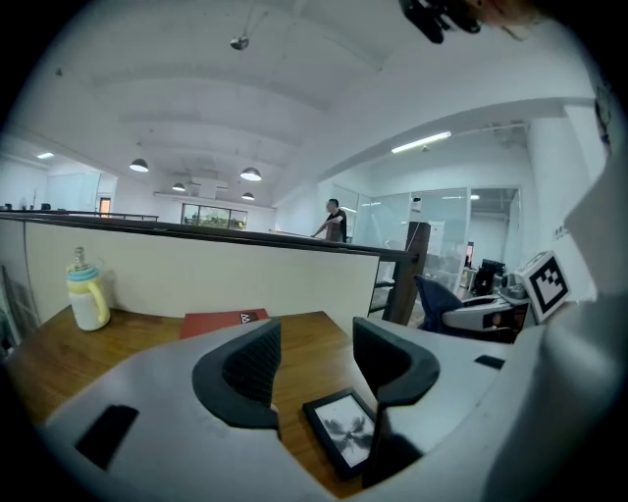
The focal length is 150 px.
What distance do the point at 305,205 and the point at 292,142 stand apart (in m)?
1.76

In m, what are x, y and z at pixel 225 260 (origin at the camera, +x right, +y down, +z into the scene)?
(-0.274, 0.035, 0.397)

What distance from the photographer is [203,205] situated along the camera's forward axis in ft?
15.15

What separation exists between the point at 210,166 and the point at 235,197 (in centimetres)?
153.0

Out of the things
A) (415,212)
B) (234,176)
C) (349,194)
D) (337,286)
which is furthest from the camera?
(234,176)

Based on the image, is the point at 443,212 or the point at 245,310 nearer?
the point at 245,310

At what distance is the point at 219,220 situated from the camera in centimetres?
485.1

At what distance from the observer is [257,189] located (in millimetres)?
5410

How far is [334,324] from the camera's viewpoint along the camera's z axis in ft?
1.66

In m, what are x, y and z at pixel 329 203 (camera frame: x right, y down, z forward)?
(0.222, -0.839, 2.670)

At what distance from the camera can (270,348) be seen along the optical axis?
0.09m

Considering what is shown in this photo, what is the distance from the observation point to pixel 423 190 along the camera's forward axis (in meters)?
2.70

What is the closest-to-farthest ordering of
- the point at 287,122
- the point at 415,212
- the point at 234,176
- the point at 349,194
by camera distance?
the point at 415,212, the point at 287,122, the point at 349,194, the point at 234,176

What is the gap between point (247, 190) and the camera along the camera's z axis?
5.37 m

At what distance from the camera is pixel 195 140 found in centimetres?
283.3

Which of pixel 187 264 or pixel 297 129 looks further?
pixel 297 129

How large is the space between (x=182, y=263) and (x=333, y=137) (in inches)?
112.00

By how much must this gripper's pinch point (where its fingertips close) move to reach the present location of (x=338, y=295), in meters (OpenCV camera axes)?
(0.082, 0.151, 0.508)

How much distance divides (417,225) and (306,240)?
1.01m

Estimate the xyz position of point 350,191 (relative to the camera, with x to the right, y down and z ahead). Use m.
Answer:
(0.944, -1.604, 3.954)

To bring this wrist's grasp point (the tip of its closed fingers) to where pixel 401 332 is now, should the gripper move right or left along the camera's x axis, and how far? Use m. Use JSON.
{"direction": "right", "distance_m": 0.043}

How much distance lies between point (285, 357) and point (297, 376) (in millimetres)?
64

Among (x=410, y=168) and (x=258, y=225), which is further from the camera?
(x=258, y=225)

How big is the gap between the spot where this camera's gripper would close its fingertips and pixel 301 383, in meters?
0.28

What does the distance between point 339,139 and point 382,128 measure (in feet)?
3.11

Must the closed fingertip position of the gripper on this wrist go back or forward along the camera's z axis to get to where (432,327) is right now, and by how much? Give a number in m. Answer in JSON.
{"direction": "forward", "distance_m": 0.066}

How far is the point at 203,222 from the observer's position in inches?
183.23
